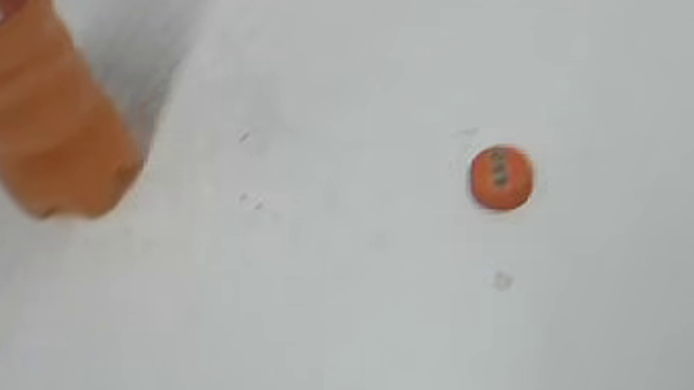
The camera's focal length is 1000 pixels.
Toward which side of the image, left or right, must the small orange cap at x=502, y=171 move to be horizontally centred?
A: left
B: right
A
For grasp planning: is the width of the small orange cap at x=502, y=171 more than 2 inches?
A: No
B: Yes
A
